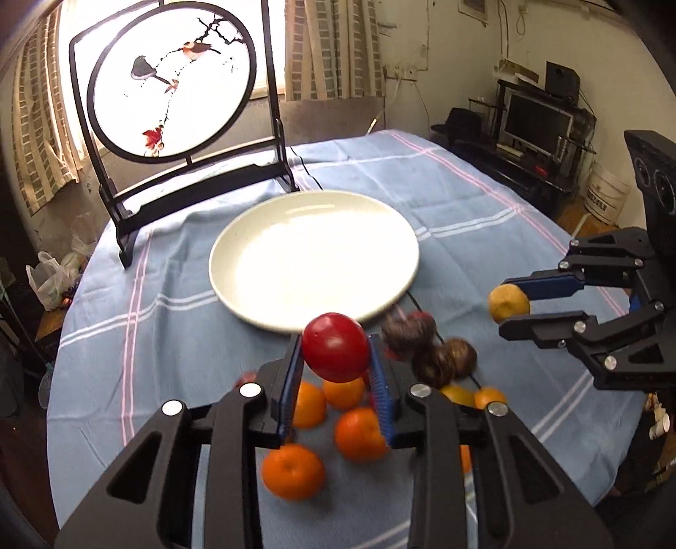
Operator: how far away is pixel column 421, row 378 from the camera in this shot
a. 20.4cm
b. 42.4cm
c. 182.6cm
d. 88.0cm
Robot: a
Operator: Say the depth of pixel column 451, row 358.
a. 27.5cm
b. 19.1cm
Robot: b
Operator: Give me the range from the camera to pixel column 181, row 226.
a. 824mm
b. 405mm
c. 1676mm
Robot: b
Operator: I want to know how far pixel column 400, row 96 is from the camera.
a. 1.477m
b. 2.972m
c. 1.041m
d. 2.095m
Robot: c
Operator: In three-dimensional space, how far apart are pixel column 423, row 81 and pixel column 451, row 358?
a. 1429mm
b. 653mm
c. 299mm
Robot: a
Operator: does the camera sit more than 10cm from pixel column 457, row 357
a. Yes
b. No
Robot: a
